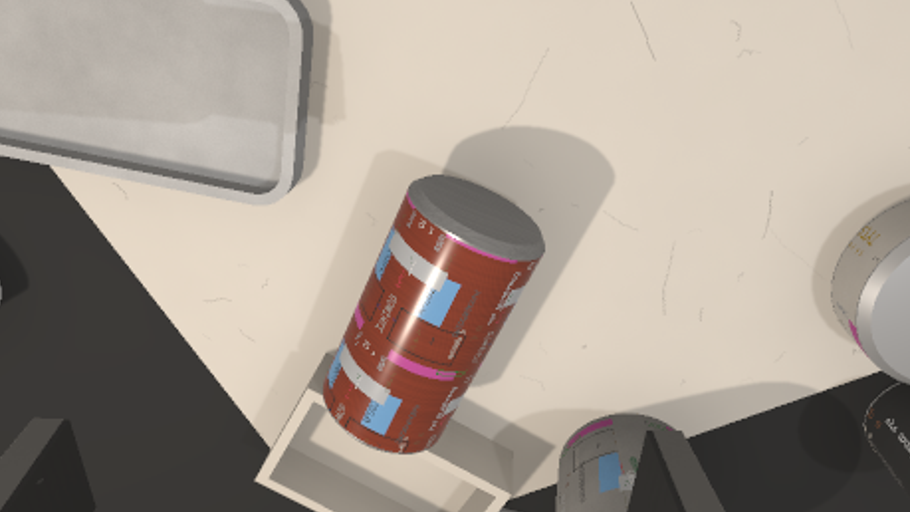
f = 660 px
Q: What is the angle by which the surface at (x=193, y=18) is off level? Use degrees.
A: 0
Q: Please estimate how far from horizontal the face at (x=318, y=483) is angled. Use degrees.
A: 90
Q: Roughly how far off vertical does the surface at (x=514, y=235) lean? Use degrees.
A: 1
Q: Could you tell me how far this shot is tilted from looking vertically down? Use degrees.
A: 24
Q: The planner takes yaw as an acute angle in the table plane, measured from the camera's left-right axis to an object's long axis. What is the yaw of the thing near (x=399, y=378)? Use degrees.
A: 66
